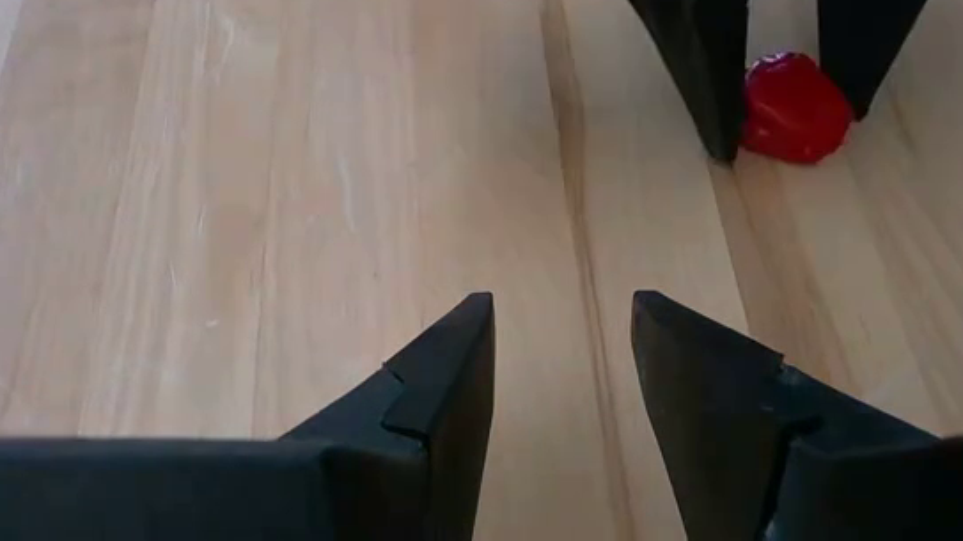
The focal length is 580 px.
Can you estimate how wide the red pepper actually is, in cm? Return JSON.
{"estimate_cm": 3}
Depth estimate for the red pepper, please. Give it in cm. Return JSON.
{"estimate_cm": 17}
